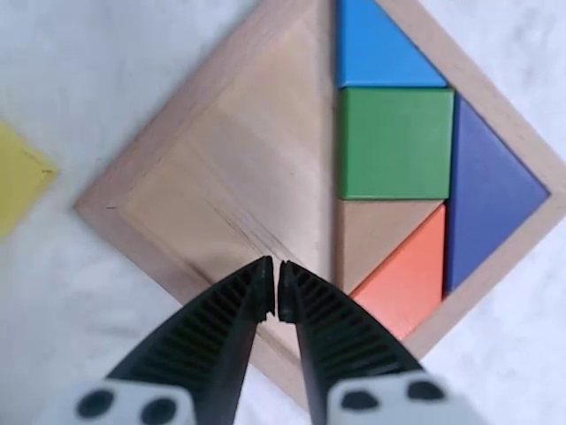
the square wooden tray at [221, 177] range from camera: 0.13 metres
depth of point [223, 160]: 0.13 metres
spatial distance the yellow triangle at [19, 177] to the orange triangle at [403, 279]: 0.13 metres
